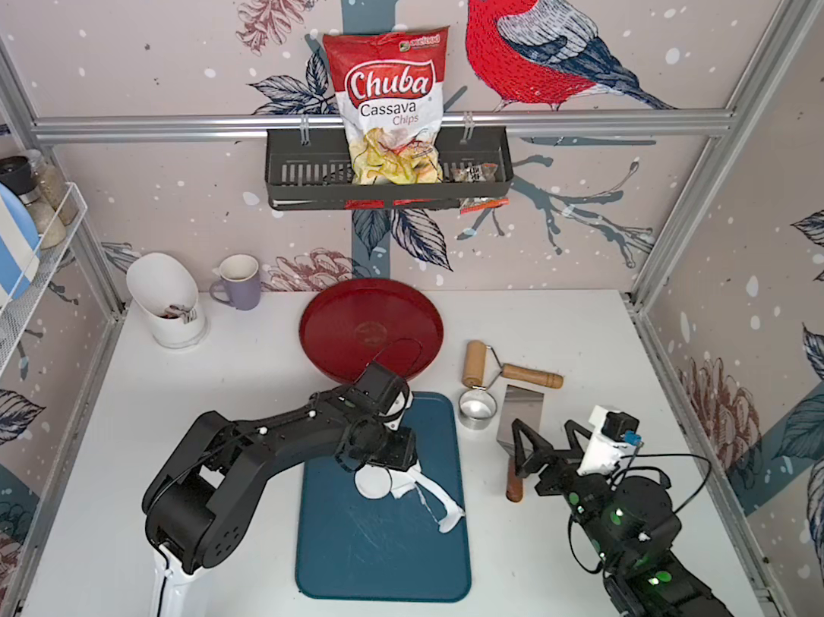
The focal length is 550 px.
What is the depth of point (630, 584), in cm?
61.6
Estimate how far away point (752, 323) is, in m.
0.935
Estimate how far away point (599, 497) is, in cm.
68.4
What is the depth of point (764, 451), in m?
0.921
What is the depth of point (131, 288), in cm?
106.4
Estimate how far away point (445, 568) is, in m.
0.862
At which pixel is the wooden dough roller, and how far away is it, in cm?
(475, 352), 111.5 cm
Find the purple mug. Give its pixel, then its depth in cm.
(241, 272), 118.0 cm
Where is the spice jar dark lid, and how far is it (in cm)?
(17, 177), 80.3 cm
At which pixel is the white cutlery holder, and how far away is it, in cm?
(165, 288), 109.8 cm
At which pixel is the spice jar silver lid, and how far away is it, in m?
(54, 205), 0.868 m
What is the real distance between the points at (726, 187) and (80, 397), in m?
1.319
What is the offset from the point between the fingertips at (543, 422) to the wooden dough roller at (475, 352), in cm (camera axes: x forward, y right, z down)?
31.9, -2.7, -9.7
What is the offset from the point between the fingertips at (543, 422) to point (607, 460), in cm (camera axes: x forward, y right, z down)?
-10.6, 4.3, 3.3
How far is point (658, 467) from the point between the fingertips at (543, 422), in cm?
18.4
